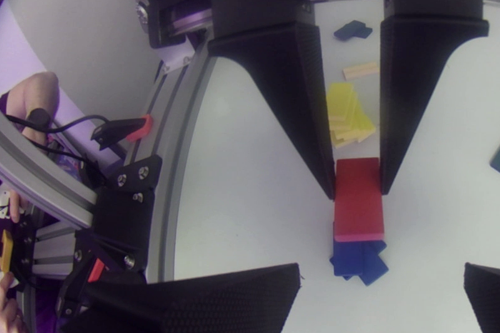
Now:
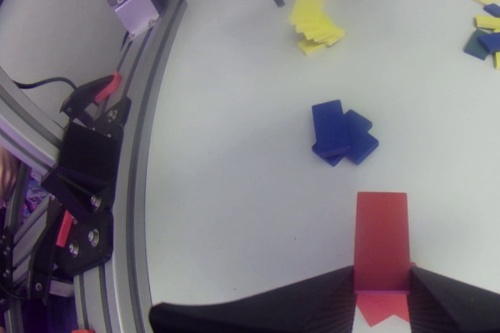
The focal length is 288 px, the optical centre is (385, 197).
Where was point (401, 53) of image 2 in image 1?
[428, 162]
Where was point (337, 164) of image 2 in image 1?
[350, 279]
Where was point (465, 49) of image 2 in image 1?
[492, 162]
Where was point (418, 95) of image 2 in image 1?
[435, 217]
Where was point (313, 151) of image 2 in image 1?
[329, 263]
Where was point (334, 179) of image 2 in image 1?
[345, 293]
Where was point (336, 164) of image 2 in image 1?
[349, 279]
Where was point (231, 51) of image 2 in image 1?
[262, 120]
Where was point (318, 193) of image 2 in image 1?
[329, 302]
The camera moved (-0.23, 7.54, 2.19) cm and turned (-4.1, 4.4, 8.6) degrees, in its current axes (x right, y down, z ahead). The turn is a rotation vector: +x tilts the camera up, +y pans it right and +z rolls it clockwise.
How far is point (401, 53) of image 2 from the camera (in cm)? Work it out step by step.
Match in image 1: (428, 162)
Lens distortion: too large to triangulate
Depth: about 23.3 cm
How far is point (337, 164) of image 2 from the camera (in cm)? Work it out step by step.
Match in image 1: (350, 279)
Lens distortion: small
Corrected for the turn = (350, 279) rotated by (4.1, -4.4, -8.6) degrees = (339, 264)
Disparity in y = 264 - 164 = 100 px
Pixels from centre = 264 - 197 = 67 px
Depth = (focal length * move down - pixels from centre * move ahead) / disparity = (288 * 7.54 - 67 * 2.19) / 100 = (2171.52 - 146.73) / 100 = 2024.79 / 100 = 20.2 cm
